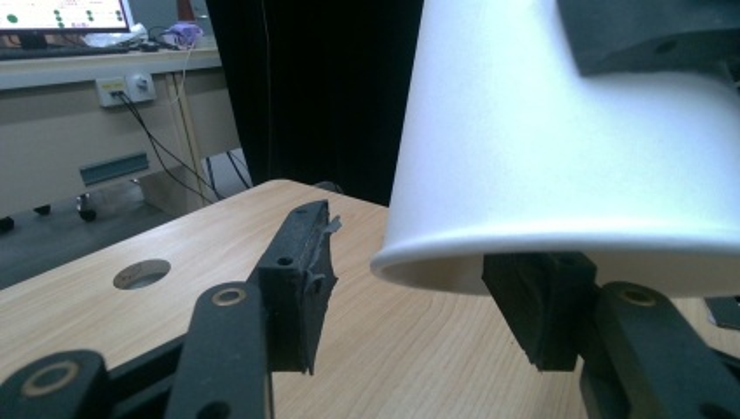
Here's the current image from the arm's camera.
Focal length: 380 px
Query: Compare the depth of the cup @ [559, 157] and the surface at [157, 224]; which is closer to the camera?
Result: The cup @ [559, 157].
